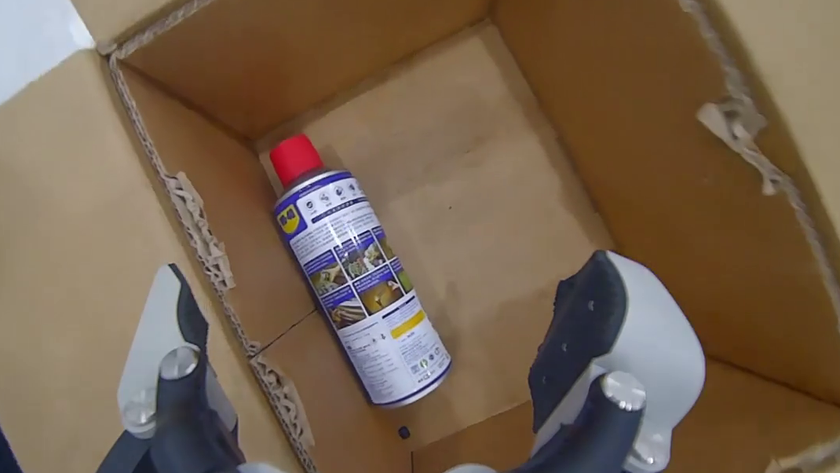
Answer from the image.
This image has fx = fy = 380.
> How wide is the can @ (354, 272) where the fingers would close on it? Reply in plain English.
5.9 centimetres wide.
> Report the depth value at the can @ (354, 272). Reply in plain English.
Depth: 23.6 centimetres.
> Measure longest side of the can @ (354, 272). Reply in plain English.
Best guess, 19.3 centimetres.
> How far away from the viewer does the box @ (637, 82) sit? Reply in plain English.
Maybe 18.3 centimetres.
